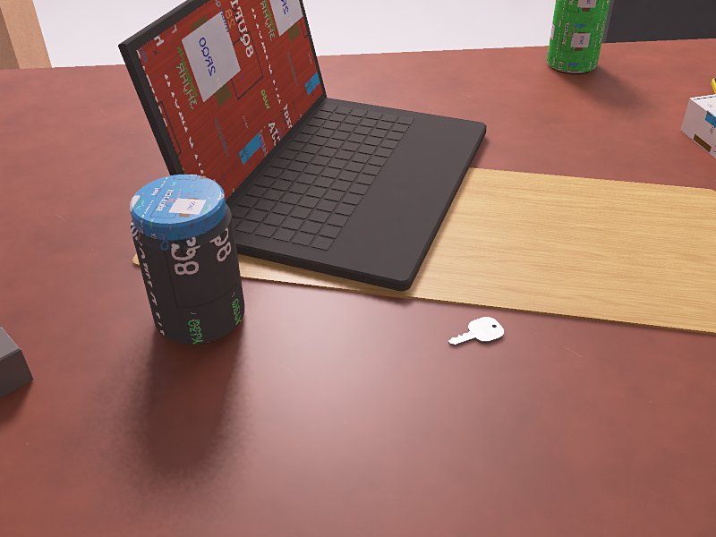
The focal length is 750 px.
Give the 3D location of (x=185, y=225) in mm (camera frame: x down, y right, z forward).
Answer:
(-31, -122, 527)

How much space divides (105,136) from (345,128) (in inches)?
11.07

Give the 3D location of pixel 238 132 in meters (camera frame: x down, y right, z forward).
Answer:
(-0.135, -0.118, 0.736)

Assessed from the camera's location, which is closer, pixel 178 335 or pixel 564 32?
pixel 178 335

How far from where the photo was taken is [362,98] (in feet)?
3.07

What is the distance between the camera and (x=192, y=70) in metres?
0.67

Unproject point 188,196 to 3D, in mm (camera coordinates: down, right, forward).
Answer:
(-53, -125, 553)

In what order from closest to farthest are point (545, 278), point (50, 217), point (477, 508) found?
point (477, 508)
point (545, 278)
point (50, 217)

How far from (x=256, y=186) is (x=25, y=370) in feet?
0.95

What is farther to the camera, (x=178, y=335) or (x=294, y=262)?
(x=294, y=262)

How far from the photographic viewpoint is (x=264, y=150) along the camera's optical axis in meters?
0.78

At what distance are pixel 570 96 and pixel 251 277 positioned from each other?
0.50 metres

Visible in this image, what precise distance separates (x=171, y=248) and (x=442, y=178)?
325mm

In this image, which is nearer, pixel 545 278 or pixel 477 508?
pixel 477 508

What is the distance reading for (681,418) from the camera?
0.54 meters

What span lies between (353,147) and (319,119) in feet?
0.25

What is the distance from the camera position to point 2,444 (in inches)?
20.79

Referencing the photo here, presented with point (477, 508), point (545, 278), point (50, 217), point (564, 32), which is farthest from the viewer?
point (564, 32)

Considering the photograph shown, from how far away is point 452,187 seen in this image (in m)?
0.75

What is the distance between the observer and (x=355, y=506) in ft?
1.59

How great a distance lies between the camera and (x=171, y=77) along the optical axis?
2.099 feet

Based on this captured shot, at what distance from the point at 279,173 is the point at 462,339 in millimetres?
285

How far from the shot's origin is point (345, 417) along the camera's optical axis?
0.54 meters
